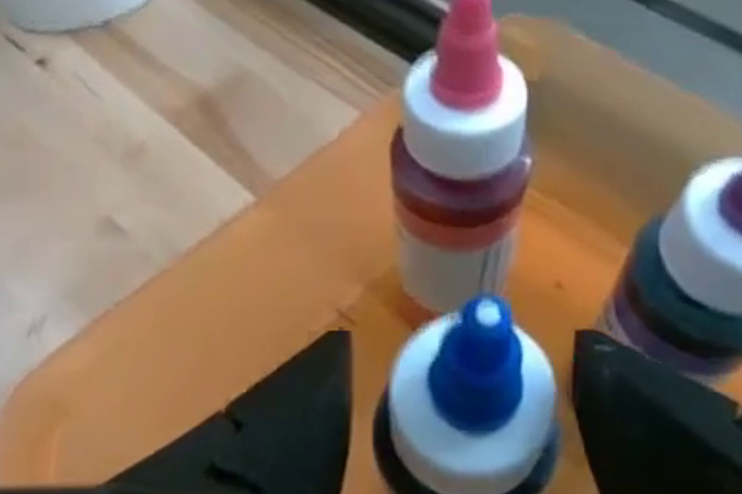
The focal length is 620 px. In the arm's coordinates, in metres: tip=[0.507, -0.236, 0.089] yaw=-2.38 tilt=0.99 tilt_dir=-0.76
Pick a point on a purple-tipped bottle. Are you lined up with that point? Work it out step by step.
Purple-tipped bottle: pixel (739, 266)
Where the gripper would land if lowered vertically: (468, 352)
Gap right in the picture ≈ 0.050 m
Gap up in the picture ≈ 0.013 m
Picture right, in the arm's axes = (cos(yaw), sin(yaw)) = (cos(-2.38), sin(-2.38)) = (-0.724, -0.690)
Picture up, in the arm's axes = (-sin(yaw), cos(yaw)) = (0.690, -0.724)
Move = gap right * picture right + gap up * picture up = 0.050 * (-0.724, -0.690) + 0.013 * (0.690, -0.724) = (-0.027, -0.044) m
New position = tip + move = (0.507, -0.236) + (-0.027, -0.044) = (0.480, -0.280) m
Distance to move = sqrt((-0.027)^2 + (-0.044)^2) = 0.052 m
Lined up (within 0.02 m)? 0.052 >= 0.02, so no
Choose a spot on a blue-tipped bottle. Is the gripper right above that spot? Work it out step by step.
Blue-tipped bottle: pixel (471, 404)
Where the gripper would land if lowered vertically: (468, 352)
Gap right in the picture ≈ 0.000 m
Gap up in the picture ≈ -0.013 m
Picture right, in the arm's axes = (cos(yaw), sin(yaw)) = (cos(-2.38), sin(-2.38)) = (-0.724, -0.690)
Picture up, in the arm's axes = (-sin(yaw), cos(yaw)) = (0.690, -0.724)
Move = gap right * picture right + gap up * picture up = 0.000 * (-0.724, -0.690) + (-0.013) * (0.690, -0.724) = (-0.009, 0.009) m
New position = tip + move = (0.507, -0.236) + (-0.009, 0.009) = (0.498, -0.227) m
Distance to move = sqrt((-0.009)^2 + 0.009^2) = 0.013 m
Lined up (within 0.02 m)? 0.013 < 0.02, so yes
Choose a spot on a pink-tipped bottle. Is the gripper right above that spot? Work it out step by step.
Pink-tipped bottle: pixel (462, 150)
Where the gripper would land if lowered vertically: (468, 352)
Gap right in the picture ≈ 0.001 m
Gap up in the picture ≈ 0.043 m
Picture right, in the arm's axes = (cos(yaw), sin(yaw)) = (cos(-2.38), sin(-2.38)) = (-0.724, -0.690)
Picture up, in the arm's axes = (-sin(yaw), cos(yaw)) = (0.690, -0.724)
Move = gap right * picture right + gap up * picture up = 0.001 * (-0.724, -0.690) + 0.043 * (0.690, -0.724) = (0.029, -0.032) m
New position = tip + move = (0.507, -0.236) + (0.029, -0.032) = (0.536, -0.268) m
Distance to move = sqrt(0.029^2 + (-0.032)^2) = 0.043 m
Lined up (within 0.02 m)? 0.043 >= 0.02, so no
